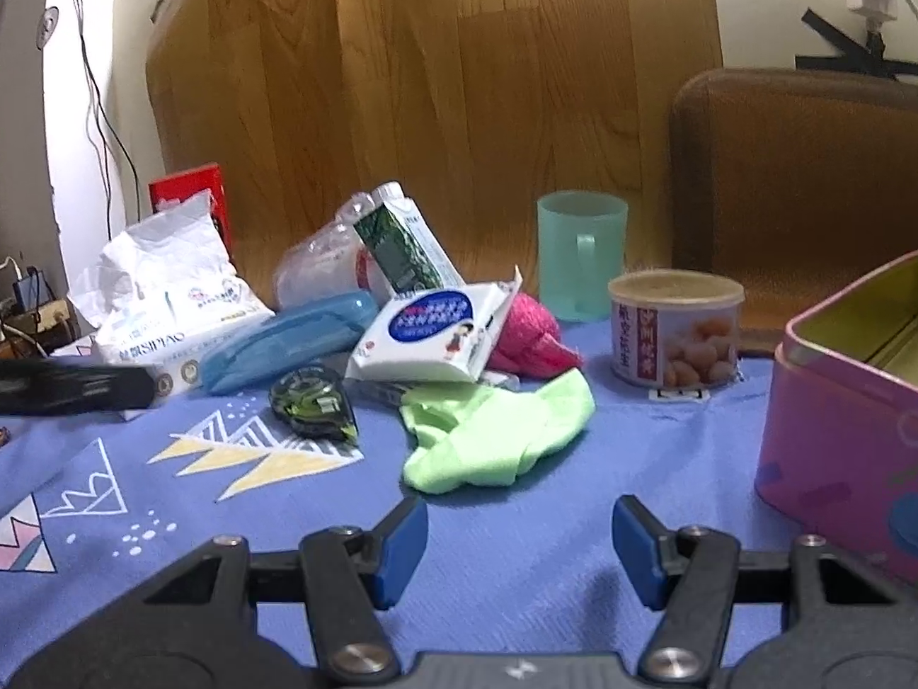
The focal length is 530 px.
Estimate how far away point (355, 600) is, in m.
0.071
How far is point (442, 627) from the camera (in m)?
0.153
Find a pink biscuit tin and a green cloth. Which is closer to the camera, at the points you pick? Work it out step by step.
Pink biscuit tin: at (875, 456), depth ≈ 14.2 cm
Green cloth: at (478, 433), depth ≈ 23.5 cm
Compare the depths: 14.2 < 23.5
Answer: pink biscuit tin
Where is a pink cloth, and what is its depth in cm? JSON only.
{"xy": [529, 347], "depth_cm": 31.9}
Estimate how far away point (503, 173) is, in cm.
52.3
